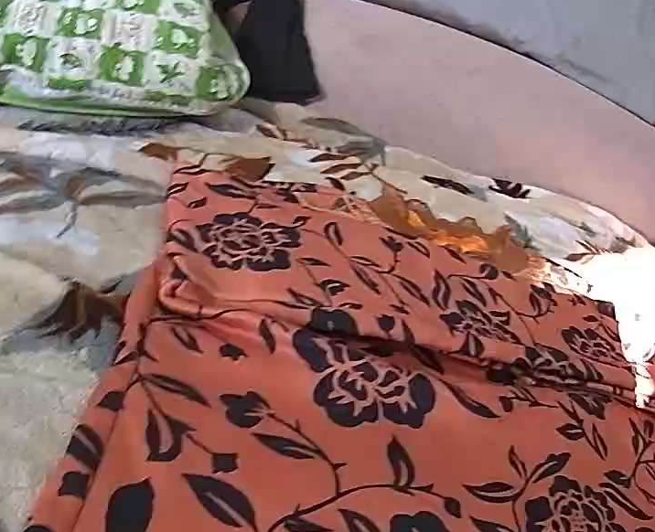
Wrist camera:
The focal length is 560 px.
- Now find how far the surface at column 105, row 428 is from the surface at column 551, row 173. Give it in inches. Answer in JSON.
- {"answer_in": 26.3}
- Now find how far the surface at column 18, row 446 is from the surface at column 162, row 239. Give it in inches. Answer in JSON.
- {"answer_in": 8.1}
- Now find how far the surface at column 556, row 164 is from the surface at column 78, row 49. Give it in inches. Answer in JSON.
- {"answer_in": 22.9}
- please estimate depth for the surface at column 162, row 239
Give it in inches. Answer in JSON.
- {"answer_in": 14.8}
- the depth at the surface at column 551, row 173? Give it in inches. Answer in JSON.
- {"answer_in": 27.9}
